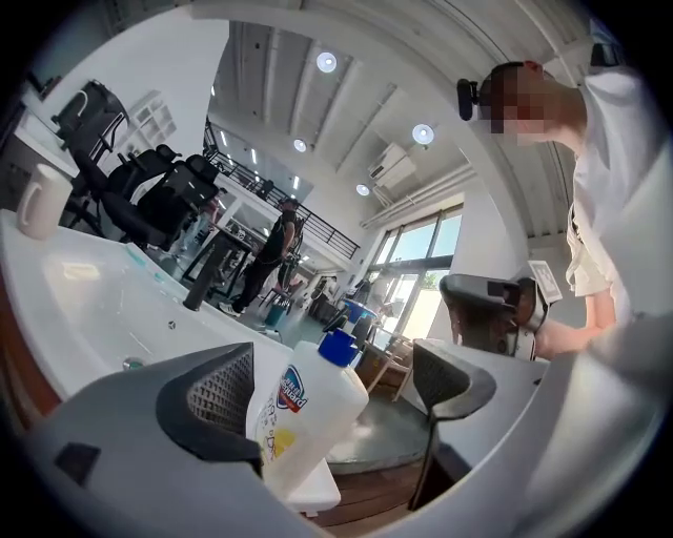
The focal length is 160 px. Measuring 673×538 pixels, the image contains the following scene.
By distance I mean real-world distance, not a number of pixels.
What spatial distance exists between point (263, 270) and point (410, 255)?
4287 millimetres

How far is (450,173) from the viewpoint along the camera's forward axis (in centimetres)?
341.7

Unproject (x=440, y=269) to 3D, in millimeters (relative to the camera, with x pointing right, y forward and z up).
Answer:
(2453, 3336, -66)

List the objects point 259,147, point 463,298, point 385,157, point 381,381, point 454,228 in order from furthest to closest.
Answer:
point 259,147
point 385,157
point 454,228
point 381,381
point 463,298

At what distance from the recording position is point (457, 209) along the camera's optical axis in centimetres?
369.6

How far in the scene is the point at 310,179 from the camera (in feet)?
21.887

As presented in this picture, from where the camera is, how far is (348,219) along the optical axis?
7.336 m

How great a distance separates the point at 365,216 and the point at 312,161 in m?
3.679

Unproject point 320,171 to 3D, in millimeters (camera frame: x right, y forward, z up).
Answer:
(-719, 6755, 4451)

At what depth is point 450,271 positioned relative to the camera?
105.58 inches

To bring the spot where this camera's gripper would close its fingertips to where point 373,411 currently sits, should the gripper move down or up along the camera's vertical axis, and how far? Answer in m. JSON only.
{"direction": "down", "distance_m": 1.358}

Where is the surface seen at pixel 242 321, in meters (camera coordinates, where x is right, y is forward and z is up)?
(-1.120, 1.696, -0.655)

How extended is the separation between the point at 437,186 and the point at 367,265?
382.9 centimetres

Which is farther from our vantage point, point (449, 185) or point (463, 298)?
point (449, 185)

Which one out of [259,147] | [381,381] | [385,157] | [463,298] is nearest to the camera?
[463,298]

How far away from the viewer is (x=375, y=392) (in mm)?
1674

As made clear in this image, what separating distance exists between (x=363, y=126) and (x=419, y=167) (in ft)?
8.104

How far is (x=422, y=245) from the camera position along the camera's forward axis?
442.6 cm

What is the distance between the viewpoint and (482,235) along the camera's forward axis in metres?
2.348

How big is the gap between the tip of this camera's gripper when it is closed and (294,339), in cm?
245.2

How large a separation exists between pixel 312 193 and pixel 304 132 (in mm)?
2866

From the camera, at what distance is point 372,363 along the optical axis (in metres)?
2.097

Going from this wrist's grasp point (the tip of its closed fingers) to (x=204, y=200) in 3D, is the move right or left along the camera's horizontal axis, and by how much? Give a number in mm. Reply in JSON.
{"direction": "left", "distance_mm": 1137}

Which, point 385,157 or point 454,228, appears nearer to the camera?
point 454,228

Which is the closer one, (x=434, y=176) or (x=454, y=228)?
(x=454, y=228)

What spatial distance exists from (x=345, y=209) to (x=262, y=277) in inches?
245.62

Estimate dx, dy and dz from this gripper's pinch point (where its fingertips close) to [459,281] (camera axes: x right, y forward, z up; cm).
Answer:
(14.6, 5.9, 3.5)
